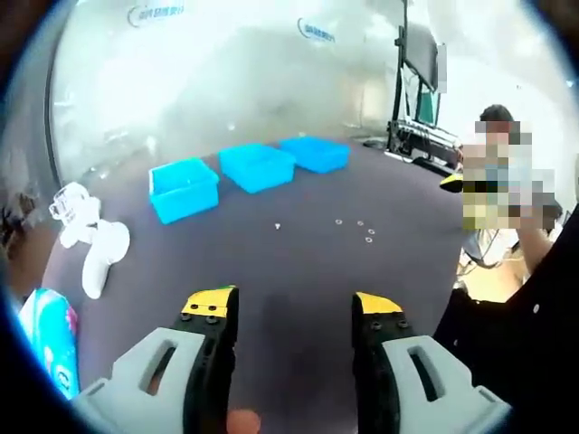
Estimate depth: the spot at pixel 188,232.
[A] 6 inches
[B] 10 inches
B
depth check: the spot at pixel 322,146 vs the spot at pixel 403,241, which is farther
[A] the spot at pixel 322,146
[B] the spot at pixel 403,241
A
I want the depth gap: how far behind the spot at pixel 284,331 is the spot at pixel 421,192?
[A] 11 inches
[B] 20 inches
A
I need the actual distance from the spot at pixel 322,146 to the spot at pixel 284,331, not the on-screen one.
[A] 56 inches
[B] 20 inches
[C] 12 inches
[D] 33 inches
B
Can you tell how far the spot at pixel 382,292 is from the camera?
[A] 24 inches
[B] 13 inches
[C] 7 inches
C
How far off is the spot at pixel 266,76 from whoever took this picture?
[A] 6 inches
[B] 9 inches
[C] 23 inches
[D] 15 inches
C
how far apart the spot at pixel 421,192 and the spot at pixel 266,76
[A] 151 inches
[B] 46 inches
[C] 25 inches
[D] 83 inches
C
